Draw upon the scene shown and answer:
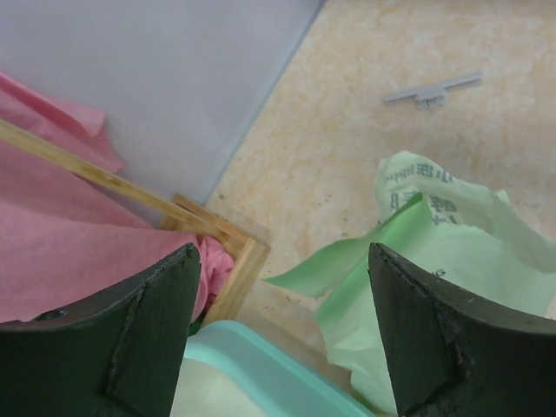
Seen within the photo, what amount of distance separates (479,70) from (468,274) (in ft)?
1.409

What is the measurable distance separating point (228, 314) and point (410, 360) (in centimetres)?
50.3

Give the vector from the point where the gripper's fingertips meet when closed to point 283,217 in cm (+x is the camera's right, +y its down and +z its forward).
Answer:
(0.1, -0.4, 46.1)

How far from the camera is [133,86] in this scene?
1.832 ft

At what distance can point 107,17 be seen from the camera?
0.497 m

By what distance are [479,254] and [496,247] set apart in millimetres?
13

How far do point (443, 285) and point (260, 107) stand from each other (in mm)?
695

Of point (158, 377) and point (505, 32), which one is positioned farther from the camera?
point (505, 32)

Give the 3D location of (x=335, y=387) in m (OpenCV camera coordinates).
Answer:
(0.062, 0.207, 0.392)

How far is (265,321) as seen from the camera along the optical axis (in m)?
0.557

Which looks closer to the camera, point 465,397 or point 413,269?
point 465,397

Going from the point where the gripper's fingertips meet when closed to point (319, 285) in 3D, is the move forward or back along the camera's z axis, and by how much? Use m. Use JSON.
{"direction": "forward", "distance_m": 0.162}

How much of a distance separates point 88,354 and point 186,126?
0.637m

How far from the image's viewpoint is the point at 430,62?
1.892 ft

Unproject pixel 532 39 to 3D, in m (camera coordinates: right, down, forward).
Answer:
(0.377, -0.256, 0.508)

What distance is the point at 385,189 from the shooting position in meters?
0.317

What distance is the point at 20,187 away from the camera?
405 millimetres

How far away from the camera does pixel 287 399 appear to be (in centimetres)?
35.7

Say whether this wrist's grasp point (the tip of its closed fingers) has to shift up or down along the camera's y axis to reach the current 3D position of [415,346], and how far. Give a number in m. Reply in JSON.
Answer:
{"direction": "down", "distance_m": 0.020}

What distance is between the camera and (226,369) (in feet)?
1.264

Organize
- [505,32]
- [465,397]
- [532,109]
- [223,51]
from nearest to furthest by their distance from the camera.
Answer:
[465,397] < [532,109] < [505,32] < [223,51]

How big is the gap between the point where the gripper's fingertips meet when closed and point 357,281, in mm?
90

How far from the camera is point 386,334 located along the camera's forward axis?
0.124 meters

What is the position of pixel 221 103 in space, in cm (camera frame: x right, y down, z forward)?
(-12.6, -21.6, 69.4)

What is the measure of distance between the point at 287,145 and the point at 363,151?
15.8 cm

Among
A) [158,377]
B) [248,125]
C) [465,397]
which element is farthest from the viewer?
[248,125]

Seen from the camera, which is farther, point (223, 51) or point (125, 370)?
point (223, 51)
